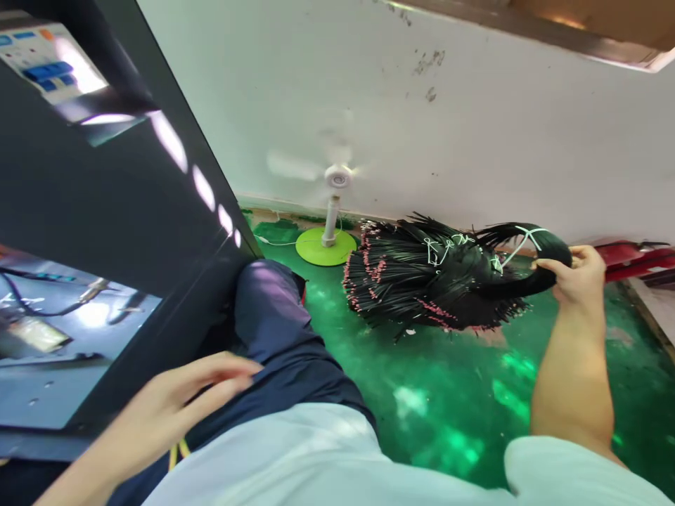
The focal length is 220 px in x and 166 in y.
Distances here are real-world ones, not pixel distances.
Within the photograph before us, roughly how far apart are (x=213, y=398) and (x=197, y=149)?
37.9 centimetres

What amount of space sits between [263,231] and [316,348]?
95.3 centimetres

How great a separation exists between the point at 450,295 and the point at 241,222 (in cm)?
60.5

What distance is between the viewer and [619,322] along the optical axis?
121.2 cm

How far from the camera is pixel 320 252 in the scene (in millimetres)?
1140

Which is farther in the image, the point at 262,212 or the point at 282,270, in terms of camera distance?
the point at 262,212

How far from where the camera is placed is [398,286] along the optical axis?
2.325 feet

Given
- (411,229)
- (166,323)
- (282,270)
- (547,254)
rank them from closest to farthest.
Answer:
(547,254), (166,323), (282,270), (411,229)

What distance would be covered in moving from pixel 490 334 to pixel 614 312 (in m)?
1.03

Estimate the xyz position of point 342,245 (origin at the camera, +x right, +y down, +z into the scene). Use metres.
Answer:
(0.029, -0.052, 1.161)

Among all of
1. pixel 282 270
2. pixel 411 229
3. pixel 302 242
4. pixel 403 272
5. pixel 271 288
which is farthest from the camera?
pixel 302 242

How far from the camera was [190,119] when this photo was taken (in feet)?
0.97

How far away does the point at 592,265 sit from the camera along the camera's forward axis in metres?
0.28

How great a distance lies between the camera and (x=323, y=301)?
1028mm

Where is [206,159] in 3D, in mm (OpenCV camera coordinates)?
(-190, -182, 347)

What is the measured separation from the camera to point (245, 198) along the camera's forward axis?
110.6cm

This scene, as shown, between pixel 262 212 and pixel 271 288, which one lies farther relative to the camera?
pixel 262 212

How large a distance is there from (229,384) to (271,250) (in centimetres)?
103.6

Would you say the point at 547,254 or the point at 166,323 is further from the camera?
the point at 166,323

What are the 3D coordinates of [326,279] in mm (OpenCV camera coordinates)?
(-51, 176, 1110)

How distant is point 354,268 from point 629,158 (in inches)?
43.89

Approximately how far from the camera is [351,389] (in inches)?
15.97

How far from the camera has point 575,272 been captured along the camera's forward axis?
0.29 metres
